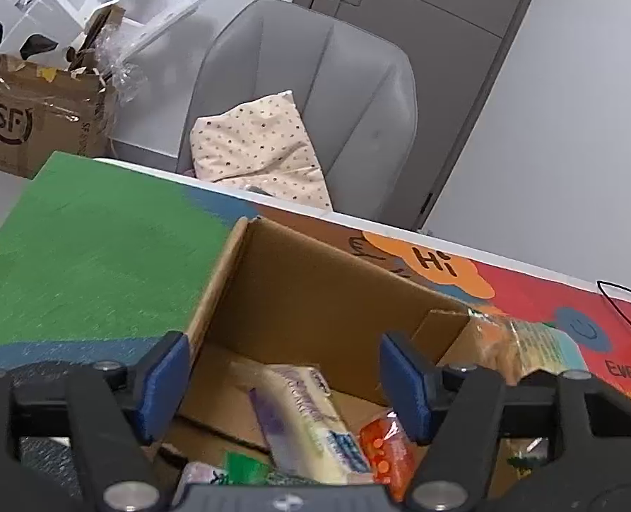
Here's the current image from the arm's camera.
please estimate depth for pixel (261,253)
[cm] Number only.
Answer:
31.0
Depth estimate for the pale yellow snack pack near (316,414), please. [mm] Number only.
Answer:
280
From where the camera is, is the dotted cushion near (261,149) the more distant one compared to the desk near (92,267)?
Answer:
yes
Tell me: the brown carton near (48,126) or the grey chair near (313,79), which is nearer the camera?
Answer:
grey chair
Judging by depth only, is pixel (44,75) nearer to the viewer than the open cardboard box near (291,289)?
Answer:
no
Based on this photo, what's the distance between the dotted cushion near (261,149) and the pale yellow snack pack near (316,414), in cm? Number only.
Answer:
83.8
